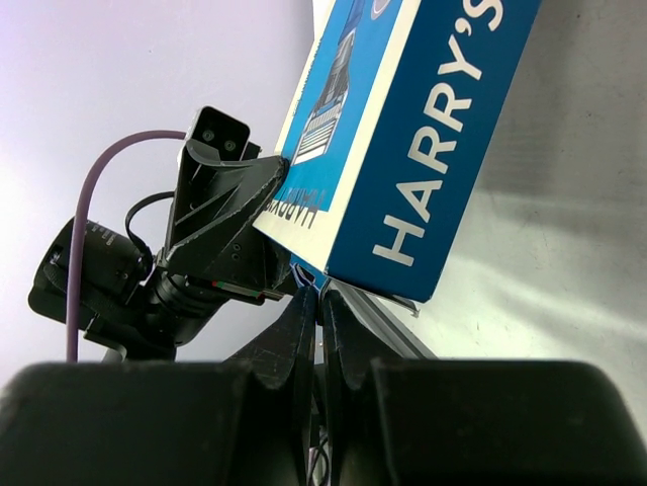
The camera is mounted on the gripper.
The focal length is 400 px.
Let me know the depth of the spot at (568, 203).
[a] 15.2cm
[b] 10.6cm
[a] 15.2cm
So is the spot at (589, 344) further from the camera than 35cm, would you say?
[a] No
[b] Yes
[a] No
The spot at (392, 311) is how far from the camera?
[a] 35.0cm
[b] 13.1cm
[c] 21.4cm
[a] 35.0cm
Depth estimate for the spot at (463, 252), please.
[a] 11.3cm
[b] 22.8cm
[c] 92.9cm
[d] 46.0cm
[b] 22.8cm
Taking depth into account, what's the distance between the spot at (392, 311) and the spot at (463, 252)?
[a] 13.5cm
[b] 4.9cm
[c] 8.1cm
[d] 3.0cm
[a] 13.5cm
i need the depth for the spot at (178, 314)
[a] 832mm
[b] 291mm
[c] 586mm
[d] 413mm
[b] 291mm
